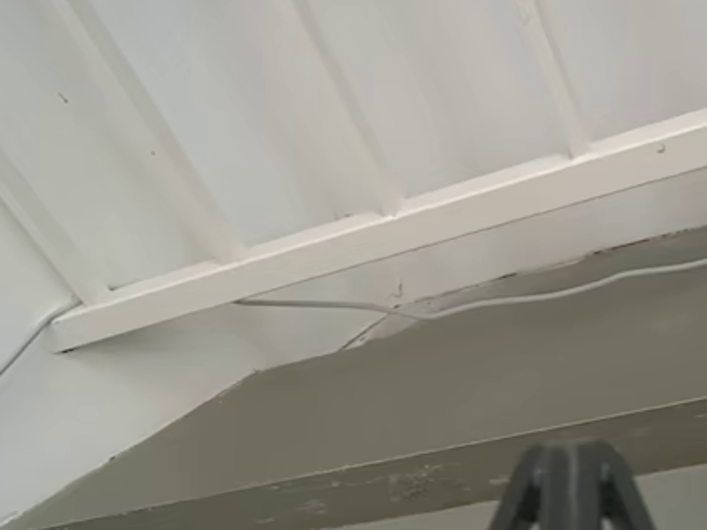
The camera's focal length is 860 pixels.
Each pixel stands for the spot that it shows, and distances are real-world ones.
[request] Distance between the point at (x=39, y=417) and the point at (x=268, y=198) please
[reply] 14.7 inches
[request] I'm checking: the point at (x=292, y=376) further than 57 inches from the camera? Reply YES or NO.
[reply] NO
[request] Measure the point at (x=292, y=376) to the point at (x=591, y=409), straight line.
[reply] 18.1 inches
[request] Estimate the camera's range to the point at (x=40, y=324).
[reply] 41.4 inches
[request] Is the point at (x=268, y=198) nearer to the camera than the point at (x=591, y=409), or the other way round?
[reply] the point at (x=591, y=409)
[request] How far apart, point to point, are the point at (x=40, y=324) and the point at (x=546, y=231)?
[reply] 23.1 inches
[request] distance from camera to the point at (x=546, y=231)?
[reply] 40.5 inches
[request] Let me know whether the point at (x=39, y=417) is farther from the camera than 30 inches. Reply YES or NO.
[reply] YES
